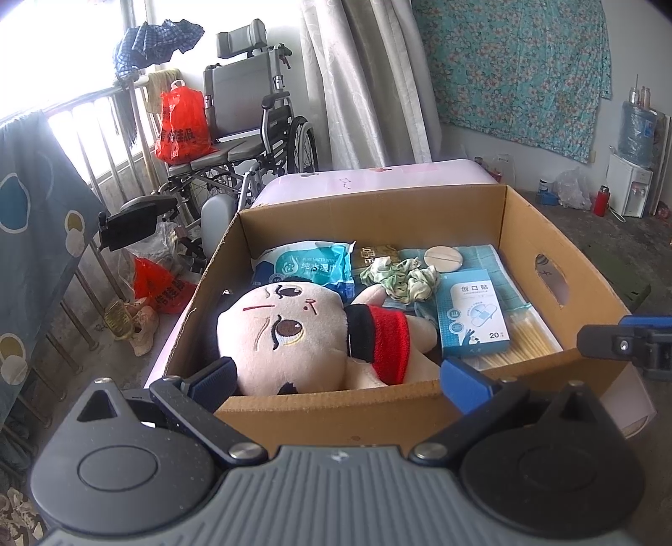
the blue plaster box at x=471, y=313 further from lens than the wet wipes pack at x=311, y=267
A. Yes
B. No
B.
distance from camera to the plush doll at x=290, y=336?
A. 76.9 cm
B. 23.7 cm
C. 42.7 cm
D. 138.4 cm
B.
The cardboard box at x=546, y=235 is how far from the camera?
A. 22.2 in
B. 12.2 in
B.
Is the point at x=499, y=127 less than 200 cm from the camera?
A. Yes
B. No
A.
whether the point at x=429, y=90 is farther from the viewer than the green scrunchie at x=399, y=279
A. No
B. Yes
B.
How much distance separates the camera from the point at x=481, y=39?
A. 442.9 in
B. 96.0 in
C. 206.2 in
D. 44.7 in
D.
